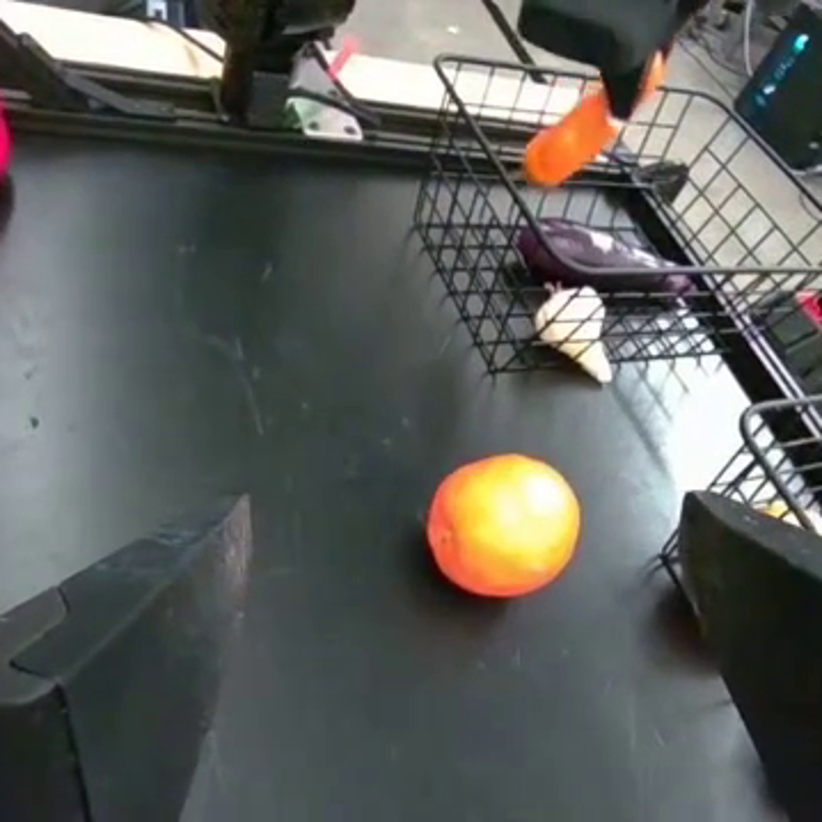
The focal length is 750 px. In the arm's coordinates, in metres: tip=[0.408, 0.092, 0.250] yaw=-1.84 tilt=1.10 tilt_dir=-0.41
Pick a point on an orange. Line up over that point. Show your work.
Orange: at (502, 523)
Spot straight below the gripper: below the image
Gap right in the image ≈ 0.088 m
Gap up in the image ≈ 0.138 m
Image right, in the arm's axes = (cos(yaw), sin(yaw)) = (cos(-1.84), sin(-1.84)) = (-0.266, -0.964)
Image up, in the arm's axes = (-sin(yaw), cos(yaw)) = (0.964, -0.266)
Move = gap right × image right + gap up × image up = 0.088 × (-0.266, -0.964) + 0.138 × (0.964, -0.266) = (0.110, -0.122) m
Target = tip + move = (0.408, 0.092) + (0.110, -0.122) = (0.518, -0.030) m
Distance to move = √(0.110² + (-0.122)²) = 0.164 m
Already lined up (within 0.02 m)? 0.164 ≥ 0.02, so no
